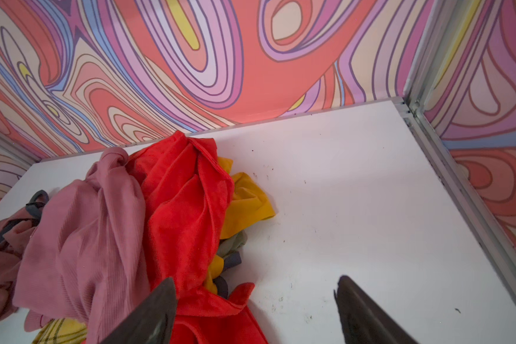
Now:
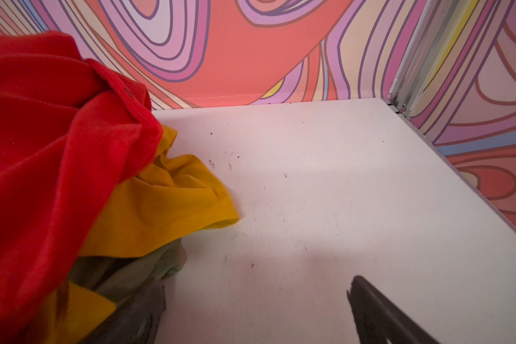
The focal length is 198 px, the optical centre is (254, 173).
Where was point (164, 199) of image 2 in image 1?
[234, 208]
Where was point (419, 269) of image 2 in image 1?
[385, 243]
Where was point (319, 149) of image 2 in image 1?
[331, 158]
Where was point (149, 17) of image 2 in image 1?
[201, 70]
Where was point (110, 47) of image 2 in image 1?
[178, 93]
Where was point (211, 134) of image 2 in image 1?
[253, 150]
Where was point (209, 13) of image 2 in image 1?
[243, 60]
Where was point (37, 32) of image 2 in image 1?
[133, 91]
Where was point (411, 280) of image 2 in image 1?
[377, 250]
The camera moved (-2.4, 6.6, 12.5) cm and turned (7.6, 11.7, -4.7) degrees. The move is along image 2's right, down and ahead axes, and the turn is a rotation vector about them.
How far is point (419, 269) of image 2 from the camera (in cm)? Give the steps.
Same point in image 1: (385, 243)
Lens distortion: small, but non-square pixels can throw off triangulation
Depth ≈ 16.6 cm
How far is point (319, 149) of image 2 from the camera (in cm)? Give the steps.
Same point in image 1: (331, 158)
Lens distortion: small
With the camera's turn undone = (331, 158) rotated by (-7.6, -11.7, 4.7) degrees = (287, 189)
Disparity in y = 189 − 149 = 40 px
Pixels from centre = 189 − 173 = 16 px
Depth = (focal length × move down − pixels from centre × move ahead) / disparity = (198 × 6.6 − 16 × 12.5) / 40 = (1306.8 − 200) / 40 = 1106.8 / 40 = 27.7 cm
